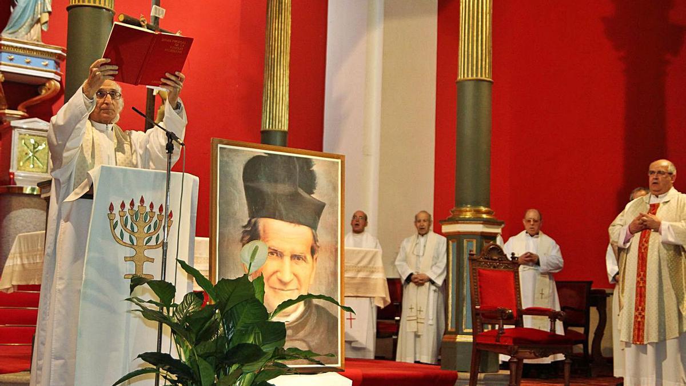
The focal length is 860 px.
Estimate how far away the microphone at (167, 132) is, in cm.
328.1
